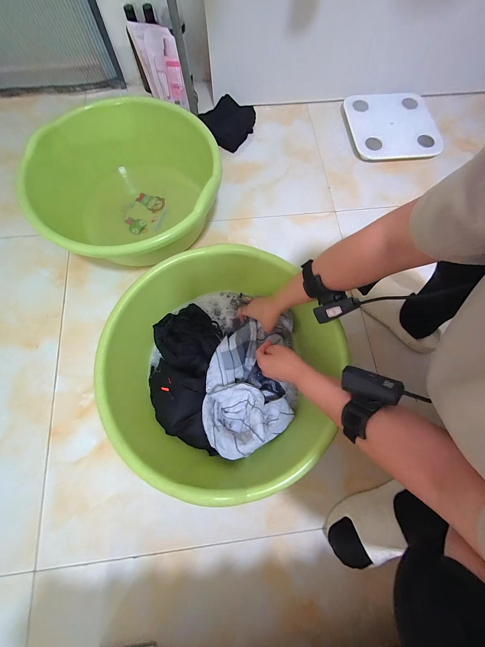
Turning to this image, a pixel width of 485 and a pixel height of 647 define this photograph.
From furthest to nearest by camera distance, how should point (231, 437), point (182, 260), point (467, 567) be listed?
1. point (182, 260)
2. point (231, 437)
3. point (467, 567)

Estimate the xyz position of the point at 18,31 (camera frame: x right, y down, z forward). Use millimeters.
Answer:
(-684, -891, 681)

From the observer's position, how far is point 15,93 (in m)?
0.77

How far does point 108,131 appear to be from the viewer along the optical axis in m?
0.57

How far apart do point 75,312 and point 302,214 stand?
2.266ft

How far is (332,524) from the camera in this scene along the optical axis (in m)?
0.47

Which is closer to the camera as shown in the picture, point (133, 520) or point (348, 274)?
point (348, 274)

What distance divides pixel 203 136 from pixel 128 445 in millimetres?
728

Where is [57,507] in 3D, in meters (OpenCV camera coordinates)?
(-0.397, 0.395, 0.479)

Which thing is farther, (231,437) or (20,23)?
(20,23)

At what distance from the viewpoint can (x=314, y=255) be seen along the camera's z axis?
67.6 centimetres

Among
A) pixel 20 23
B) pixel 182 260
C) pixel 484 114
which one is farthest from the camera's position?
pixel 484 114

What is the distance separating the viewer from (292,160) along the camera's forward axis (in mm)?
741

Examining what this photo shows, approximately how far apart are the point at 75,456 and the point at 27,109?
3.772ft

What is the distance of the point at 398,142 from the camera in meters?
0.73

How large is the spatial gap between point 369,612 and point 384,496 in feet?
0.72

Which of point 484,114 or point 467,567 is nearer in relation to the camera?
point 467,567

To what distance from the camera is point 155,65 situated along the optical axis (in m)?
0.65

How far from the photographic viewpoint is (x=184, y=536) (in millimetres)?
473

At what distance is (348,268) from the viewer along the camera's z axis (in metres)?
0.33

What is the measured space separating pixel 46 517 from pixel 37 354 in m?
0.36

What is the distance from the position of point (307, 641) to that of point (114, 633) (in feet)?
1.24

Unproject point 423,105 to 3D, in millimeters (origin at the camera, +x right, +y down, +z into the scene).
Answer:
(626, -756, 773)
